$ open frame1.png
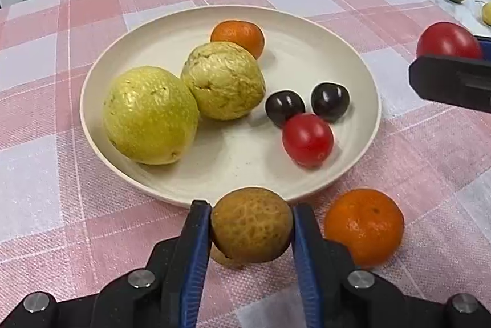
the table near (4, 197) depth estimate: 17.6 cm.
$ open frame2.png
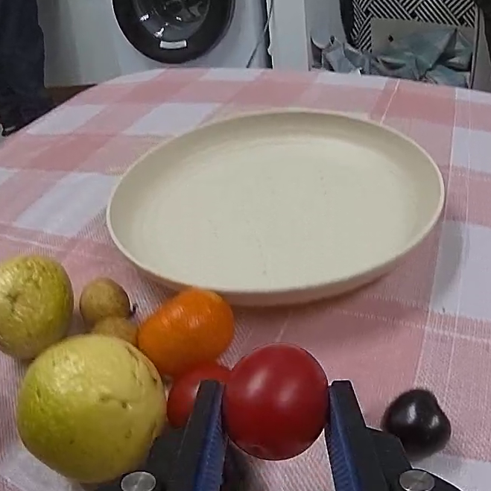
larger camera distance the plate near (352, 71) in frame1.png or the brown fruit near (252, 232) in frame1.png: The plate.
